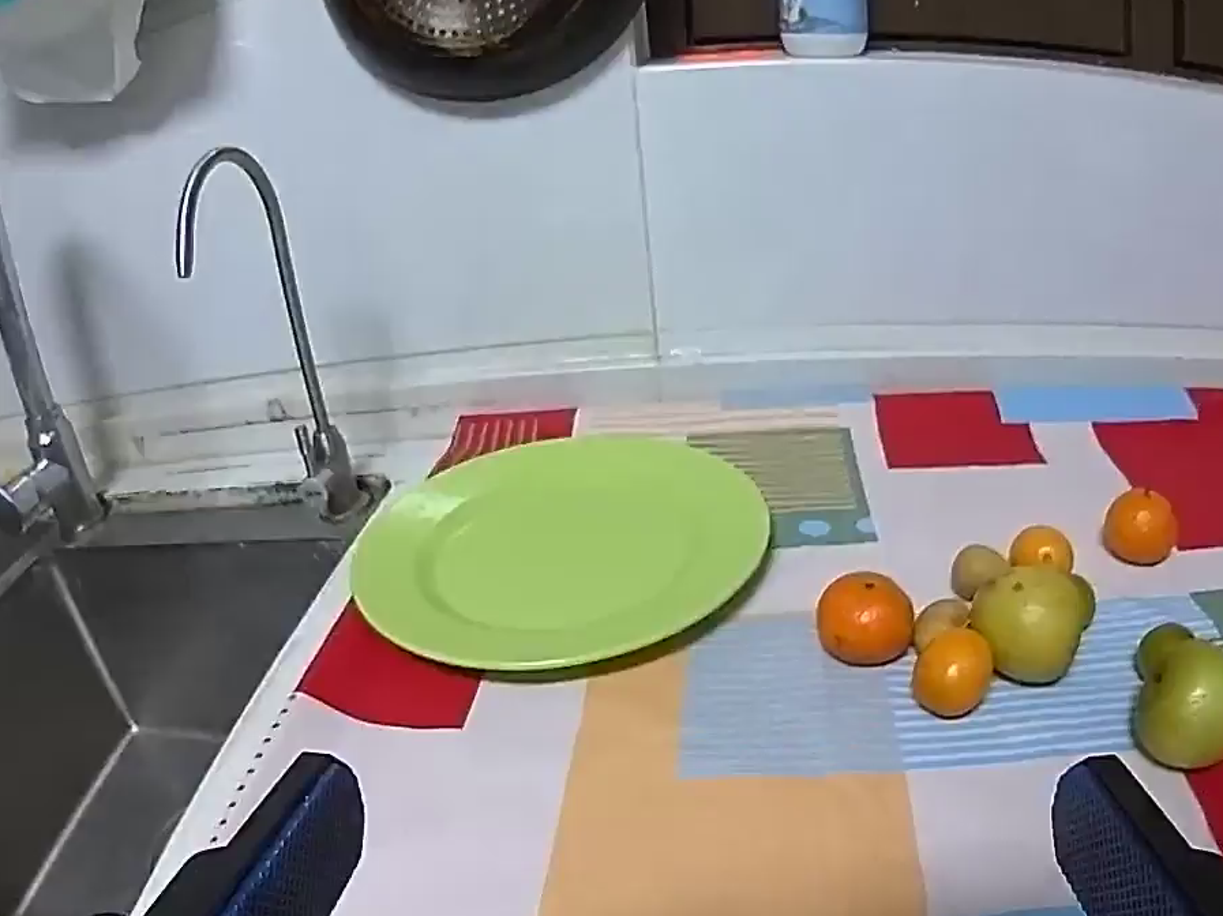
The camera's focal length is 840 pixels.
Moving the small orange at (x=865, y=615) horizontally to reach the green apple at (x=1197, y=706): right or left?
Right.
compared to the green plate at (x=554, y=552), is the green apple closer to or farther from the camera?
Closer.
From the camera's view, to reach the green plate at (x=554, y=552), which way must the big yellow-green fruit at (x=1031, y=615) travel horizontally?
Left.
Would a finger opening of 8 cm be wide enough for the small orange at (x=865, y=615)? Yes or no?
Yes.
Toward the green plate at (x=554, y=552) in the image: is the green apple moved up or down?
Up.
